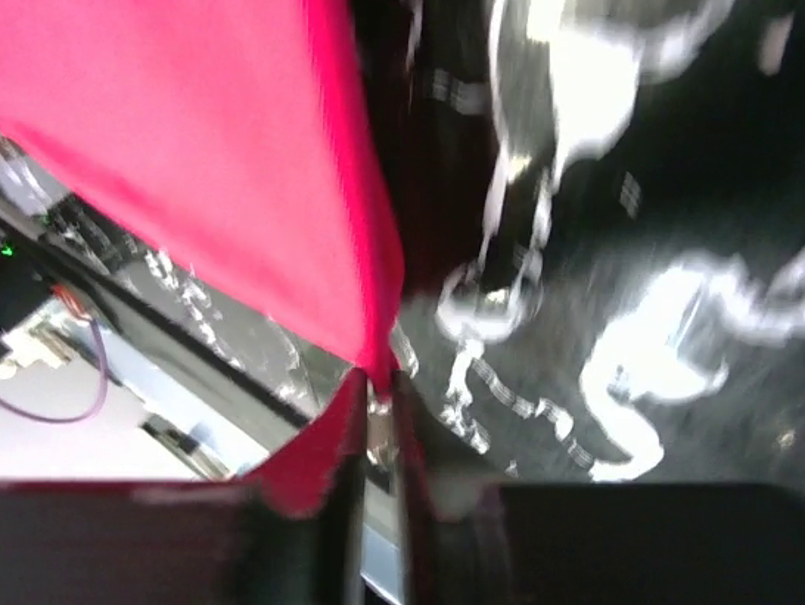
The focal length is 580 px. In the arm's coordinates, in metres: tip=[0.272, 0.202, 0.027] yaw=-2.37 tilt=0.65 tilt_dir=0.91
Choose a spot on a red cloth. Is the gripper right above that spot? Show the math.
Red cloth: at (180, 80)
Where the gripper would land: (428, 319)
Error right in the image ~ -0.060 m
Error up in the image ~ 0.059 m
Image right, in the arm's axes = (cos(yaw), sin(yaw)) = (cos(-2.37), sin(-2.37)) = (-0.717, -0.697)
Image up, in the arm's axes = (-sin(yaw), cos(yaw)) = (0.697, -0.717)
Move = error right * image right + error up * image up = -0.060 * (-0.717, -0.697) + 0.059 * (0.697, -0.717) = (0.084, 0.000) m
New position = tip + move = (0.272, 0.202) + (0.084, 0.000) = (0.356, 0.202) m
Distance to move = sqrt(0.084**2 + 0.000**2) = 0.084 m
Lined up (within 0.02 m)? 0.084 >= 0.02, so no
